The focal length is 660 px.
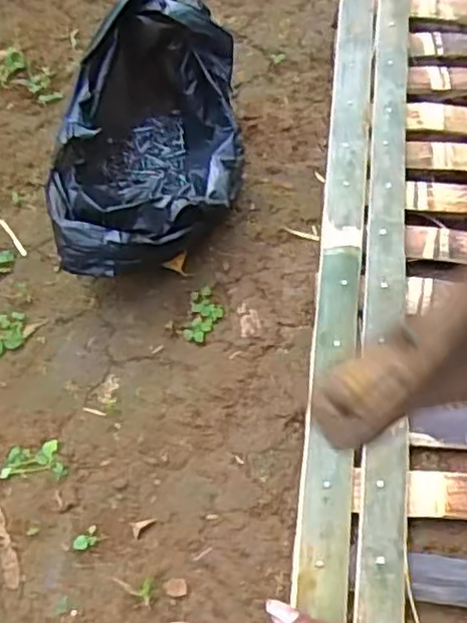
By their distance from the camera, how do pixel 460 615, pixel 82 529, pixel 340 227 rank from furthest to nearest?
1. pixel 340 227
2. pixel 82 529
3. pixel 460 615

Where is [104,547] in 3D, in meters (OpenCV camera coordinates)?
(-0.085, 0.156, 0.446)

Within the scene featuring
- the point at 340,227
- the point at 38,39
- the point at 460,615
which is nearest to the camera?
the point at 460,615

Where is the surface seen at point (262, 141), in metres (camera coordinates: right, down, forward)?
(0.026, -0.152, 0.592)

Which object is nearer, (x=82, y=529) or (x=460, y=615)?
(x=460, y=615)

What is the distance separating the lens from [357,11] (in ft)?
1.996

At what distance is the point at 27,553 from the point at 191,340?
0.182 meters

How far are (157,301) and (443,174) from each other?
0.831 feet

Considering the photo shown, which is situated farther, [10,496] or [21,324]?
[21,324]

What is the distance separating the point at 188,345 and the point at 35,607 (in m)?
0.200

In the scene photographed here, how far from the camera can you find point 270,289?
20.42 inches

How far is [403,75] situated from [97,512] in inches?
16.98

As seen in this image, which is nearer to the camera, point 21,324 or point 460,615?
point 460,615

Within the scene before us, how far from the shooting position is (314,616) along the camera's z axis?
0.397 meters

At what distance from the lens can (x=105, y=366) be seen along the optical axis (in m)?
0.501

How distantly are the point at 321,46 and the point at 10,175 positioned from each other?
12.52 inches

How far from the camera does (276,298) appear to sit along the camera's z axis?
1.684 feet

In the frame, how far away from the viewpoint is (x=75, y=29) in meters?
0.686

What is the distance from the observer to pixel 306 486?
0.425m

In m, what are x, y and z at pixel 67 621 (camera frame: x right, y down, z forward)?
(-0.104, 0.194, 0.426)

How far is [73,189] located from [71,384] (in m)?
0.146

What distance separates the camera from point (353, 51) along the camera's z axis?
58.3 cm

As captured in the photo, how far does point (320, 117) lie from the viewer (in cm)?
59.6
